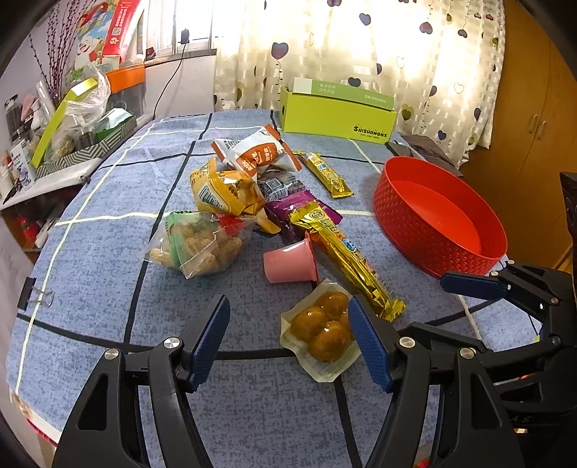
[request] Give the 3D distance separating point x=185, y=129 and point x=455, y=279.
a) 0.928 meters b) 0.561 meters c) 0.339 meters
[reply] b
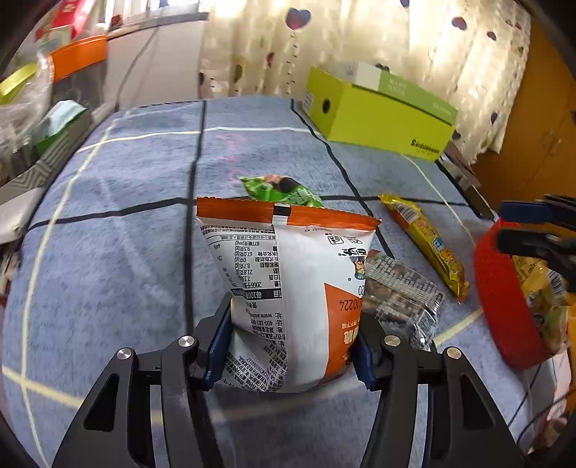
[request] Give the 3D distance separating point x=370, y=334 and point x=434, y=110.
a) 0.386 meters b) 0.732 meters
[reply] a
